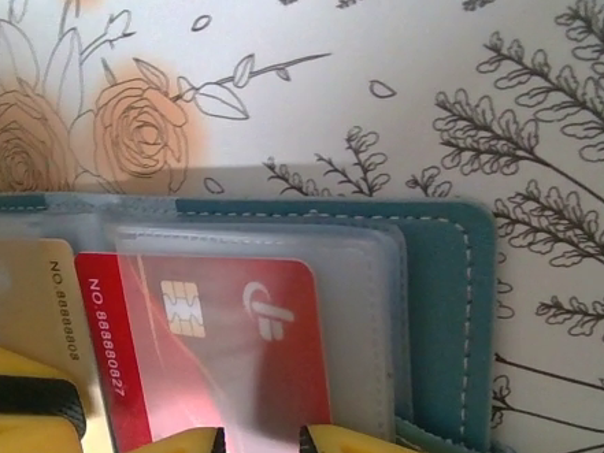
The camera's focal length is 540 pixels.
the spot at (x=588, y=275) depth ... 7.9 centimeters
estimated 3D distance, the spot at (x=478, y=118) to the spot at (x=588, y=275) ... 2.7 centimeters
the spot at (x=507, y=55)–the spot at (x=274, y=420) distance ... 7.0 centimeters
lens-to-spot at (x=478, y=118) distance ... 8.0 centimeters
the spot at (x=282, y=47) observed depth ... 9.1 centimeters
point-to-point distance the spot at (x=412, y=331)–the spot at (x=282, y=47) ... 5.2 centimeters
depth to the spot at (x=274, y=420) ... 9.5 centimeters
